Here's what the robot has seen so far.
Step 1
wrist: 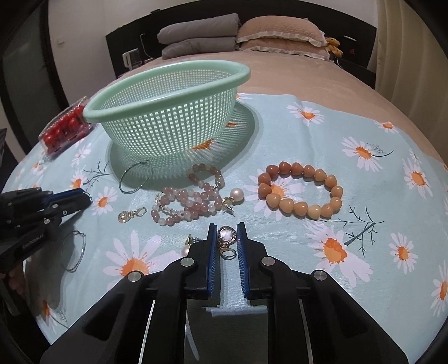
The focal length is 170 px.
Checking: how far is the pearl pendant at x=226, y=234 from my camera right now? 122 mm.
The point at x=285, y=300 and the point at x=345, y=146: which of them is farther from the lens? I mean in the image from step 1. The point at x=345, y=146.
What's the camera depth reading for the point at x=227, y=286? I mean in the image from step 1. 97 mm.
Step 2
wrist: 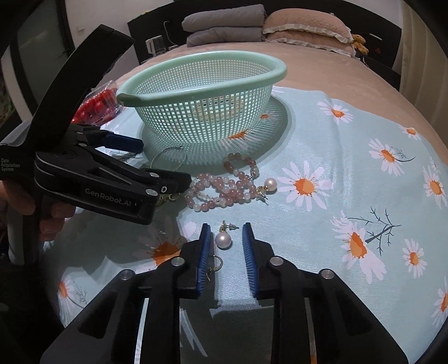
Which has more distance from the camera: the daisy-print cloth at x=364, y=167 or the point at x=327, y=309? The daisy-print cloth at x=364, y=167.
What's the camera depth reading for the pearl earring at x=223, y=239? 121 mm.
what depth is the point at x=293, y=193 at 143 mm.
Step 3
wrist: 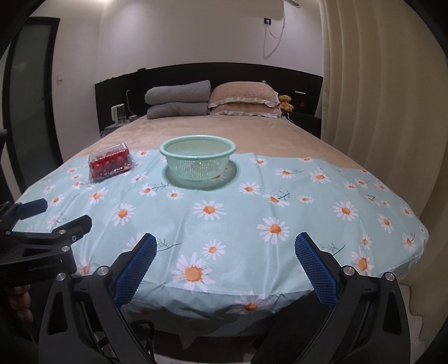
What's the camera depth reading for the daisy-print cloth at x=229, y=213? 335 mm.
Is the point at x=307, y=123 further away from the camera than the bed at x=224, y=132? Yep.
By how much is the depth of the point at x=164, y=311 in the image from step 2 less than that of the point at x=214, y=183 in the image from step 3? 394 mm.
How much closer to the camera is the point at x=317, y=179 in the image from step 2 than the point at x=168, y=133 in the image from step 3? 710 mm.
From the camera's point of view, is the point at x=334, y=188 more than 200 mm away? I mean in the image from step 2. Nope.
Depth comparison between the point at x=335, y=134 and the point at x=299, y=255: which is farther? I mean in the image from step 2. The point at x=335, y=134.
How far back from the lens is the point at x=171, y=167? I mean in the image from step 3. 429 mm.
